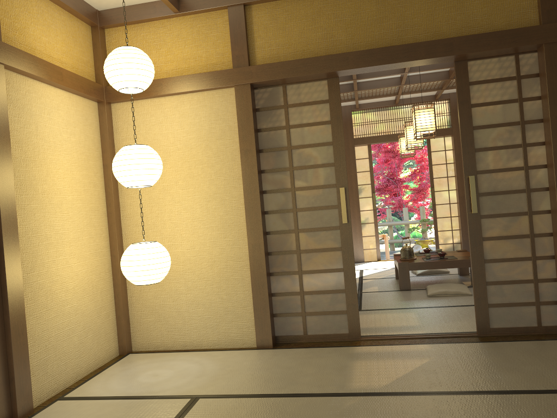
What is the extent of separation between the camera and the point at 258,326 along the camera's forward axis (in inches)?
160

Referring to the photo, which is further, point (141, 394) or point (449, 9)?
point (449, 9)

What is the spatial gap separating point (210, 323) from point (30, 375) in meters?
1.50

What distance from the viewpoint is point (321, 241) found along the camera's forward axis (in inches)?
163

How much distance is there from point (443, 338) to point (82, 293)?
2.91m

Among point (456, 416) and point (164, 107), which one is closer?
point (456, 416)

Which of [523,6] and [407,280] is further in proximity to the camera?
[407,280]

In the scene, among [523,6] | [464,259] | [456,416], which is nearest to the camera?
[456,416]

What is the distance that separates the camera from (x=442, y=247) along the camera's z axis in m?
9.08

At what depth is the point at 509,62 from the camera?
151 inches

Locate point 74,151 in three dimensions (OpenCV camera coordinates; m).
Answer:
(-1.63, -0.46, 3.85)

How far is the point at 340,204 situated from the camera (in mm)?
4095

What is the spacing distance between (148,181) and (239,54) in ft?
4.54

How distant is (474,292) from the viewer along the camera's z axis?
3.92 m

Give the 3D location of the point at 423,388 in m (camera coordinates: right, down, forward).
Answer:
(0.87, 1.08, 2.91)

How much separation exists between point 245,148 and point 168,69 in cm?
100

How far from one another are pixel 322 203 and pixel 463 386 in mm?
1821

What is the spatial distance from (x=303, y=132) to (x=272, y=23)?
0.95m

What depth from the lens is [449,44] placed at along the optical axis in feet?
12.3

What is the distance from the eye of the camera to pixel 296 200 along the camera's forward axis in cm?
417

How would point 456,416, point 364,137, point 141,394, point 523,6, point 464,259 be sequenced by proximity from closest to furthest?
1. point 456,416
2. point 141,394
3. point 523,6
4. point 464,259
5. point 364,137

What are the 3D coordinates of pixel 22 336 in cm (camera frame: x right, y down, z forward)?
(-161, 80, 304)

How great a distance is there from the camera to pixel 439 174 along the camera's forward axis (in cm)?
907
